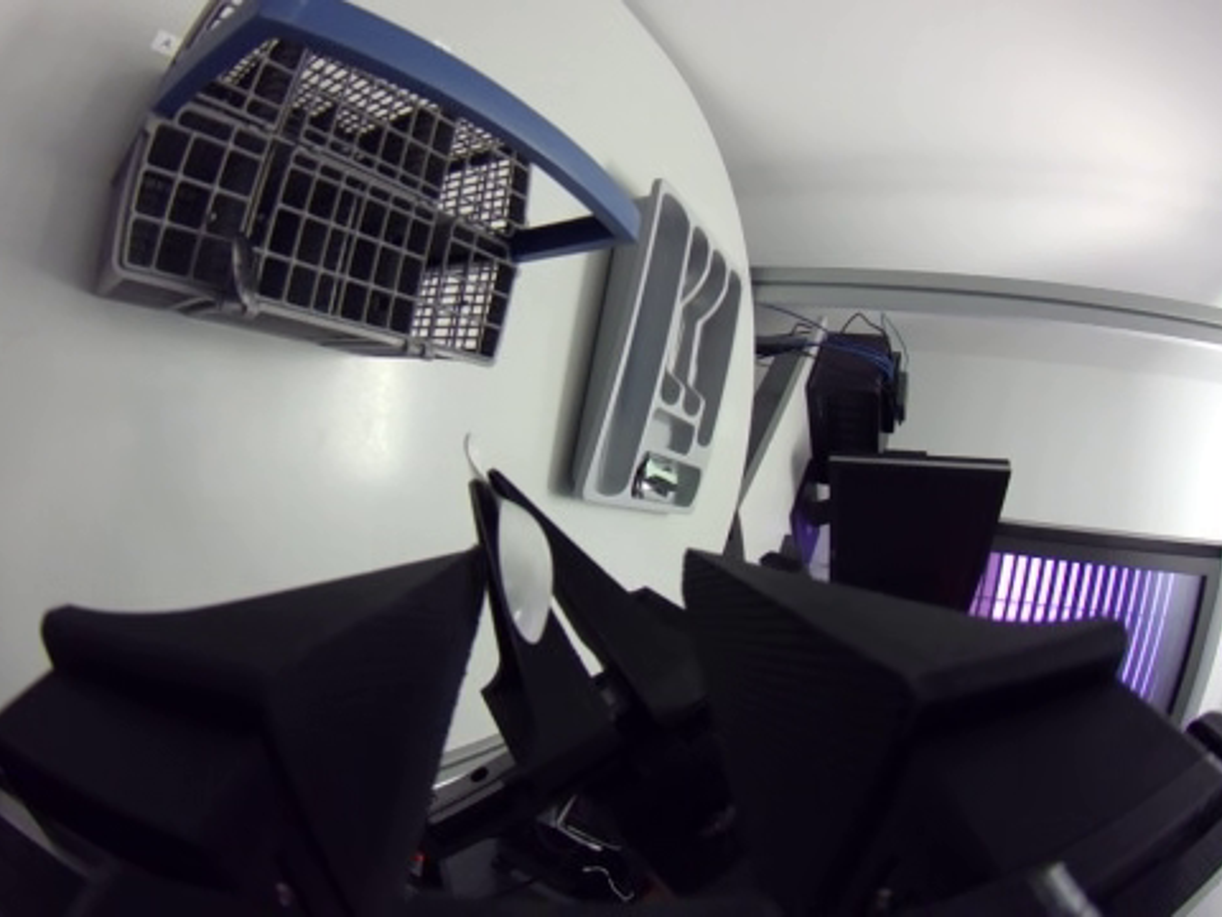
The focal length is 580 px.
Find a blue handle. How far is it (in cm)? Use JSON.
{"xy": [334, 26], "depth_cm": 12.8}
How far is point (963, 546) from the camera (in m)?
1.205
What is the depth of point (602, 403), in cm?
57.9
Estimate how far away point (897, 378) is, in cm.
135.0
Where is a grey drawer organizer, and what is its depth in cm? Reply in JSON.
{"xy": [673, 294], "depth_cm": 65.6}
